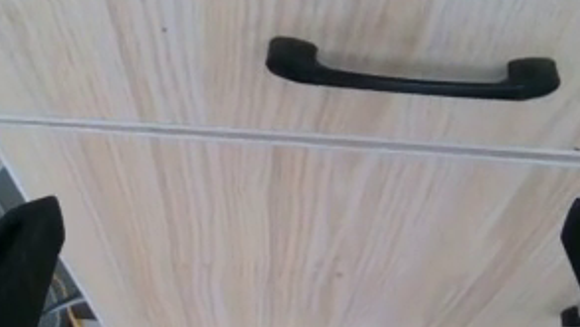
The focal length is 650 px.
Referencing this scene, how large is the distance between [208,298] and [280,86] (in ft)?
0.892

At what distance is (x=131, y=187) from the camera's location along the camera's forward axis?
0.410 meters

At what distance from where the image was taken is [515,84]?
30.7cm

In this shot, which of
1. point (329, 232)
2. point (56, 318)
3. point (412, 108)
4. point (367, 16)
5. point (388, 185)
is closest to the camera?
point (367, 16)

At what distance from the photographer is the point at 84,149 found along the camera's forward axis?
0.378 meters

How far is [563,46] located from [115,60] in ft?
0.671

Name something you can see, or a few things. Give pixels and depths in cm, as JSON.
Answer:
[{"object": "black handle", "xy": [410, 86], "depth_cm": 30.6}]

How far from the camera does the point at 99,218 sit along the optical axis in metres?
0.445

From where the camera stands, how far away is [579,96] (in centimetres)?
33.2

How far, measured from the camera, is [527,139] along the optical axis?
0.360m

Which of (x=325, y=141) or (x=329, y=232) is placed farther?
(x=329, y=232)

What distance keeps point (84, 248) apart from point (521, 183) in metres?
0.306

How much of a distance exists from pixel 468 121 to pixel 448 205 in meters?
0.083

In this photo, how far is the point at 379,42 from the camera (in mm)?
305

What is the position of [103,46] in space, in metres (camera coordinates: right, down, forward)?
(-0.086, -0.053, 0.309)

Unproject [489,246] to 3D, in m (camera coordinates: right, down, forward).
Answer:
(0.139, 0.058, 0.460)

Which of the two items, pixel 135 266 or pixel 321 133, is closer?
pixel 321 133

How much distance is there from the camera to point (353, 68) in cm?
31.9
